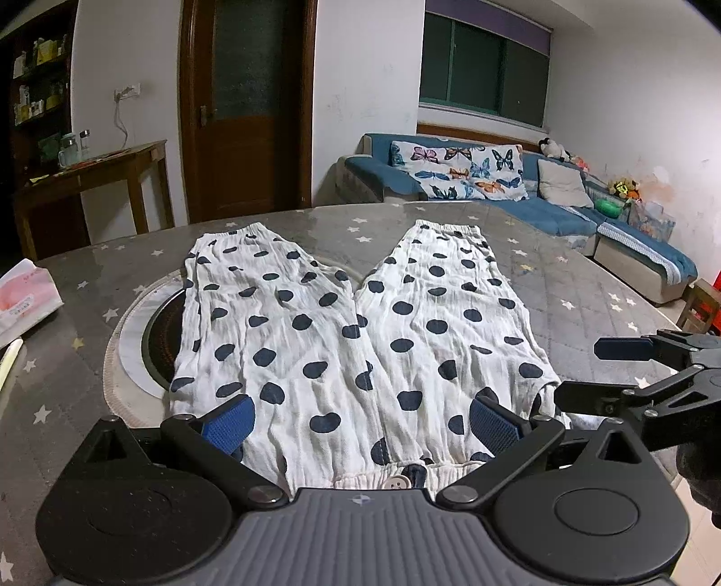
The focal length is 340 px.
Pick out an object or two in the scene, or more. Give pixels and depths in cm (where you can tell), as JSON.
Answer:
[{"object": "wooden side table", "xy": [95, 180], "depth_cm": 103.8}, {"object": "tissue pack", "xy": [27, 298]}, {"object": "blue sofa", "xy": [542, 216], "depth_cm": 198.6}, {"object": "round hotplate inset", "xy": [153, 334], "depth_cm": 30.5}, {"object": "grey star-patterned table", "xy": [586, 298], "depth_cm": 40.9}]

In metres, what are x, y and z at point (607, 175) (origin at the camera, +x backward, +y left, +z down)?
(-2.446, -2.433, -1.405)

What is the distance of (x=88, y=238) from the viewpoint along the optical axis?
1.729m

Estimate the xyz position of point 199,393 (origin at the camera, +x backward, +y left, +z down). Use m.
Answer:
(-0.231, 0.123, 0.058)

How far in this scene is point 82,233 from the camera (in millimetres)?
1677

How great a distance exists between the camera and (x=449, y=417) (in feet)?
0.743

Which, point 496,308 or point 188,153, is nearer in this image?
point 496,308

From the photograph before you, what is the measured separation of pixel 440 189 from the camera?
197.0 centimetres

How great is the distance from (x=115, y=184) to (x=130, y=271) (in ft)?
6.378

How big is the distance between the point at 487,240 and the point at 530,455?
0.545m

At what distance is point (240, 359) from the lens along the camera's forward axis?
274 millimetres

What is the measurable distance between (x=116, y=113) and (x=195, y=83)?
55.4cm

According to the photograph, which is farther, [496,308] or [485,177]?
[485,177]

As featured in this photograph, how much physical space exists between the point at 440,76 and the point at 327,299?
126.71 inches

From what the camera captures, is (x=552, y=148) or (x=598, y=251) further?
(x=552, y=148)

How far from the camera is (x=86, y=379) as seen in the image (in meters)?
0.238

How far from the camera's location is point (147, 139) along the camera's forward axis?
158.7cm

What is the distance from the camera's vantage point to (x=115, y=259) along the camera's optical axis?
0.444m
